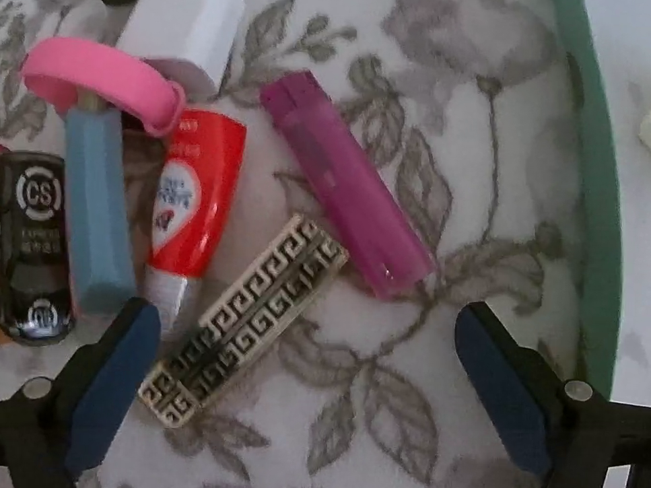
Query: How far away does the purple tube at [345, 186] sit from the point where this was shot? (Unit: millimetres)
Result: 125 millimetres.
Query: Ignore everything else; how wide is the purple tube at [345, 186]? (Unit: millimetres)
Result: 21 millimetres.
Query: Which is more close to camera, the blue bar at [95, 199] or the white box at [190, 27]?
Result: The blue bar.
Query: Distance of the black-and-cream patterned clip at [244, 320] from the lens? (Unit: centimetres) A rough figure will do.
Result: 11 centimetres.
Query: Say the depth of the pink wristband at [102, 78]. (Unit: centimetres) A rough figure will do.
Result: 11 centimetres.
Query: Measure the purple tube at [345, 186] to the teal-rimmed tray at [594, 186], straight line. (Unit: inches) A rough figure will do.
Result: 3 inches.
